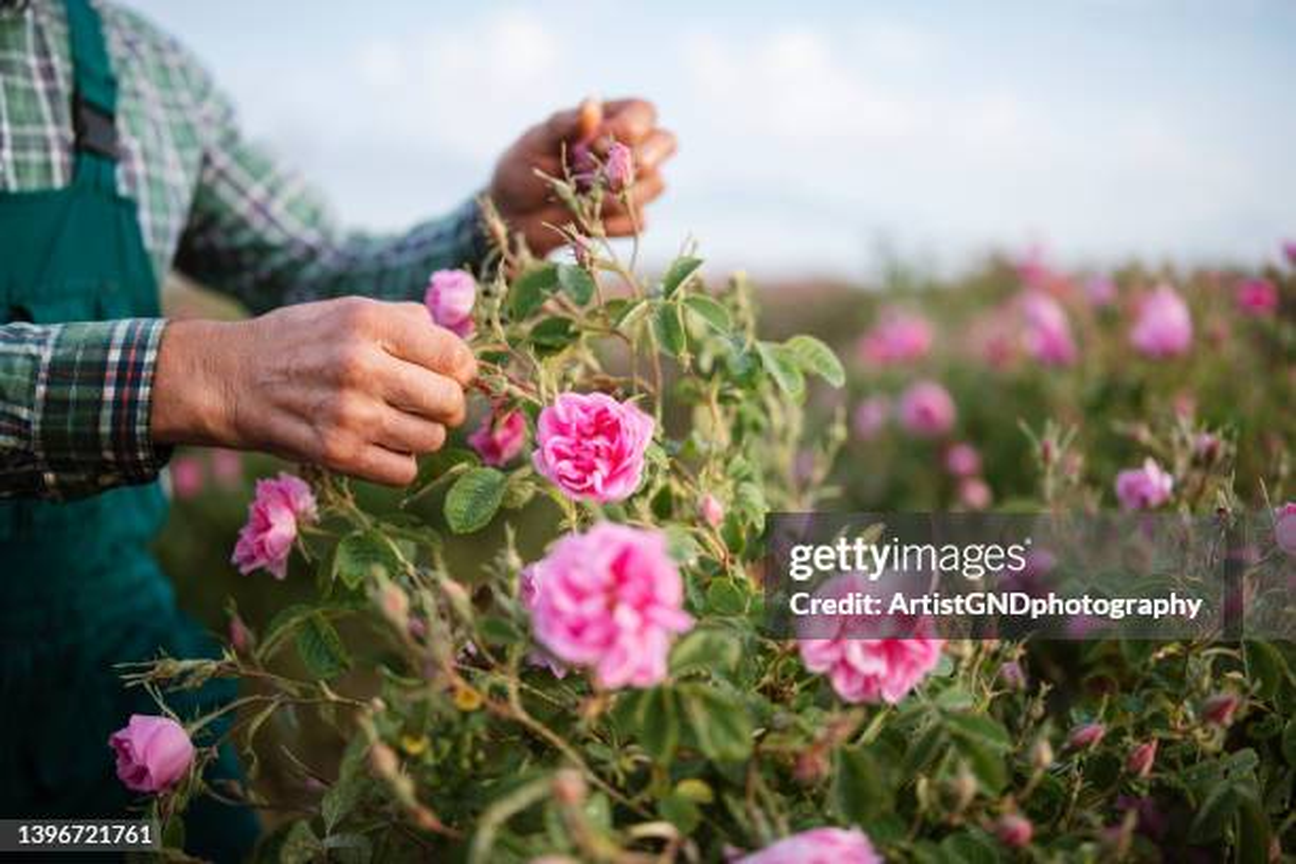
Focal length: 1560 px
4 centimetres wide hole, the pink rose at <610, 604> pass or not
no

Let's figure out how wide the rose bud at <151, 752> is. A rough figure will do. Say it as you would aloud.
four centimetres

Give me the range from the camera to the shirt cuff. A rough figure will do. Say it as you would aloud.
eighty-four centimetres

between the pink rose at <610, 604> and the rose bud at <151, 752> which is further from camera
the rose bud

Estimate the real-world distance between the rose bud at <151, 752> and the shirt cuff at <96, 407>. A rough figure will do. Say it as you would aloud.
nineteen centimetres

